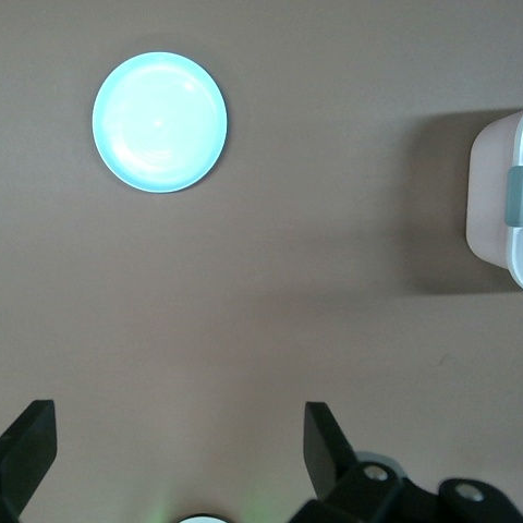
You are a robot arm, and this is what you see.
The true width of the light blue plate is 18.3 cm.
